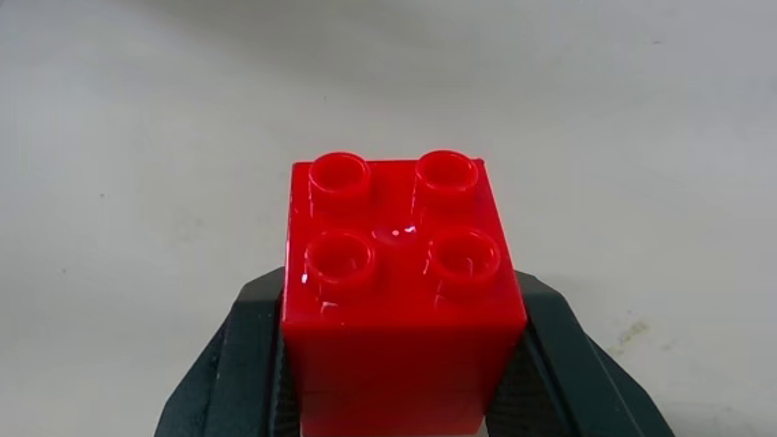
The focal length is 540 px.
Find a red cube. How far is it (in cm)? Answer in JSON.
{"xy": [404, 310], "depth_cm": 6.8}
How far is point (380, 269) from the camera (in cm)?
7.2
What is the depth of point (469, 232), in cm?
7.1
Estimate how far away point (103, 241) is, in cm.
12.5
